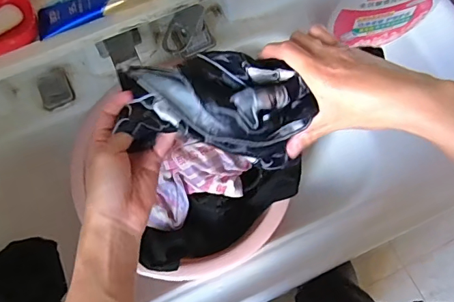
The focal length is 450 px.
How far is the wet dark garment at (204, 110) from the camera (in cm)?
41.8
